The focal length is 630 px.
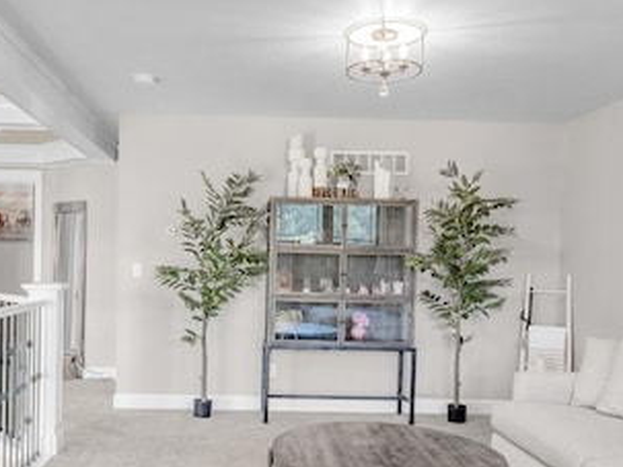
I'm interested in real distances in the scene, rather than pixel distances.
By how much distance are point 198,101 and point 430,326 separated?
266 centimetres

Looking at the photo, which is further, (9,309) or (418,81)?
(418,81)

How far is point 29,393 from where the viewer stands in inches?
142

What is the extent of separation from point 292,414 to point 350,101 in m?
2.51

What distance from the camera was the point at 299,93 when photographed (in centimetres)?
461

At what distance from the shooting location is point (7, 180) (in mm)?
6828

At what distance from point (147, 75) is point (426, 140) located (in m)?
2.47

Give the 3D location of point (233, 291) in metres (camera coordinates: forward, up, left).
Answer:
(4.95, -0.46, 0.63)

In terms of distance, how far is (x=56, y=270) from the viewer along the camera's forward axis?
22.7 ft

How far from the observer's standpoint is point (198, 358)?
5.19 meters

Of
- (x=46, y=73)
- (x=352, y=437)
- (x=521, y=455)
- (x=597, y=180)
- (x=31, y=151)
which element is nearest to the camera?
(x=352, y=437)

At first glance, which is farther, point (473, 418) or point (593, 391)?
point (473, 418)

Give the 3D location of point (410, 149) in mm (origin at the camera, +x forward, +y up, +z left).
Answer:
(5506, 689, -797)

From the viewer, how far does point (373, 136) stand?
5475 mm

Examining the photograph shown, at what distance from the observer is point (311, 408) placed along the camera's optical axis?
525cm

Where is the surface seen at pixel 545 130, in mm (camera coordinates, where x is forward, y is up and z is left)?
(5669, 839, -1927)

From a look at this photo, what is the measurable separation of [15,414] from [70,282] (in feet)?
12.3

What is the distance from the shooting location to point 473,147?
18.3 ft

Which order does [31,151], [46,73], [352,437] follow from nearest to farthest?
[352,437], [46,73], [31,151]

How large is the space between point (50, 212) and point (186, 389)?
305 cm

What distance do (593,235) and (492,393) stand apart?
1527 mm

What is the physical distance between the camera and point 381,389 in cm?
533

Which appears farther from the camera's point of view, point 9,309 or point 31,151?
point 31,151
